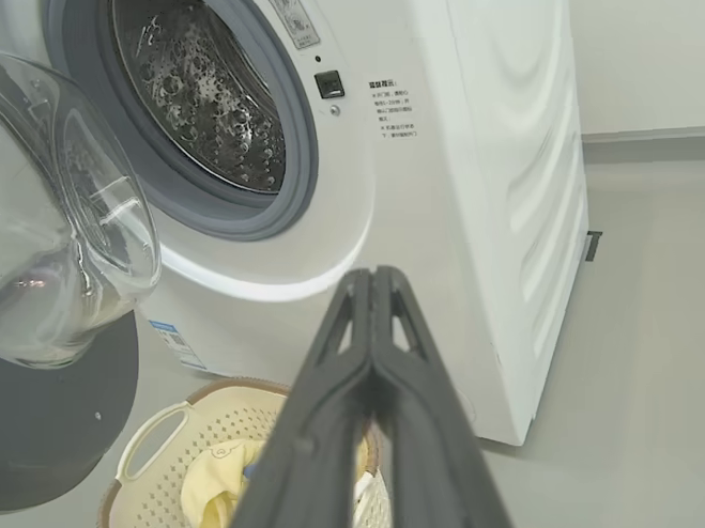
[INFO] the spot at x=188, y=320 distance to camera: 0.782 m
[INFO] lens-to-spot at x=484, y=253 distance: 0.453 m
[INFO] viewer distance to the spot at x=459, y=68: 0.383 m
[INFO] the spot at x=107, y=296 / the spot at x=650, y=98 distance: 0.901 m
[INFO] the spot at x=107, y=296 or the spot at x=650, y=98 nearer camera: the spot at x=107, y=296
